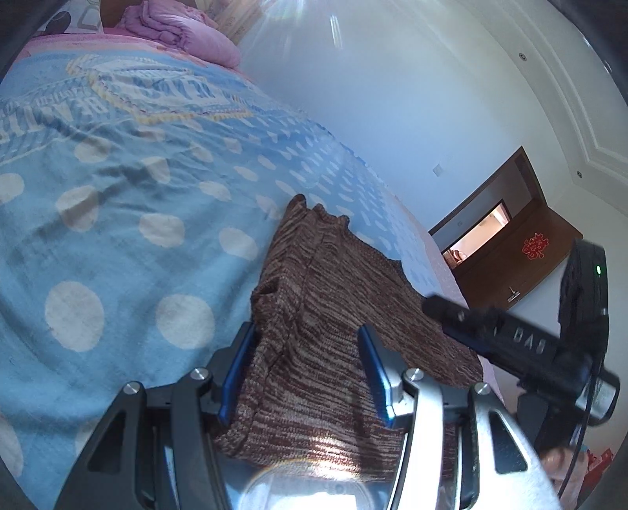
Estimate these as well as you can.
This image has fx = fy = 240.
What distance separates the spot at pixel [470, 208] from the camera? 3.32 meters.
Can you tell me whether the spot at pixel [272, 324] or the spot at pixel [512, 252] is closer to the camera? The spot at pixel [272, 324].
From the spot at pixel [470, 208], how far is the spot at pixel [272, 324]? 4.40 meters.
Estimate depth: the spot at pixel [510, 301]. 1.62 meters.
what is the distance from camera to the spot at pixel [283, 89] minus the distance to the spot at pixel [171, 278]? 1.50 meters.
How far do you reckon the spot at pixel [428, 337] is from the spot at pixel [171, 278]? 0.25 meters.
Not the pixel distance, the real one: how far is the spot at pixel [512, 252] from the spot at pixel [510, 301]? 0.59 meters.
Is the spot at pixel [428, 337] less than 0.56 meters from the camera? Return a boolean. True
